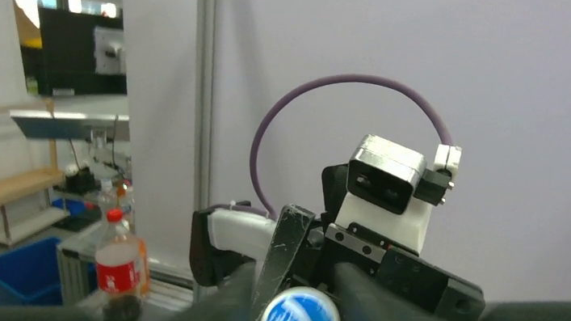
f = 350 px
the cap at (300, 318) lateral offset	right 1 mm
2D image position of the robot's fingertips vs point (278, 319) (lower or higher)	higher
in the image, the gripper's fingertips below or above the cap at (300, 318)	above
